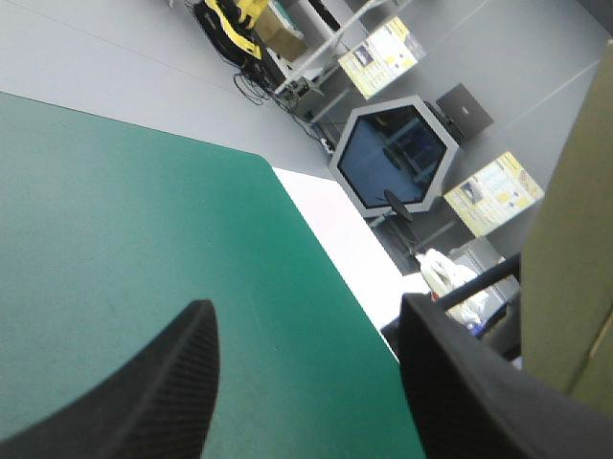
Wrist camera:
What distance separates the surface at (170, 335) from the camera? Estimated at 4 in.
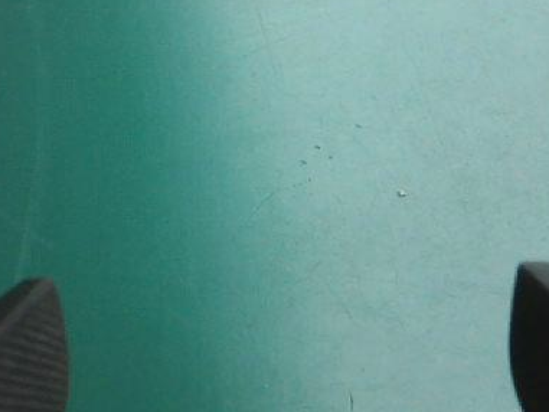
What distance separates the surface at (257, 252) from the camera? Estimated at 16 in.
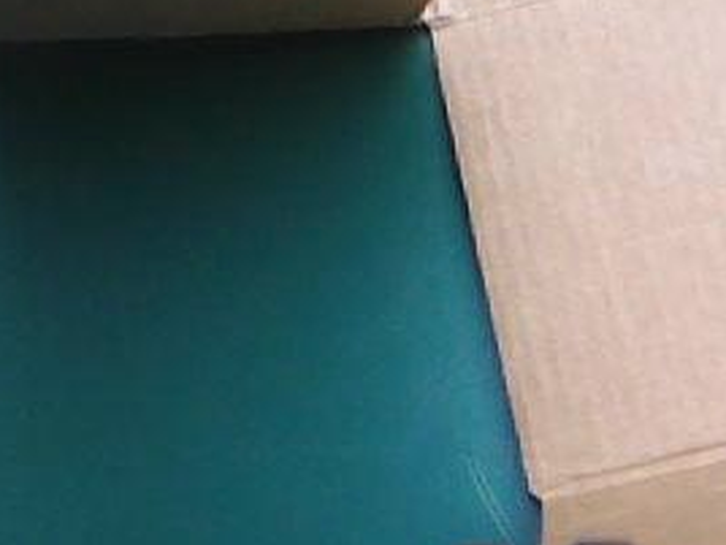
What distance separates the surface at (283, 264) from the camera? Estimated at 11 in.
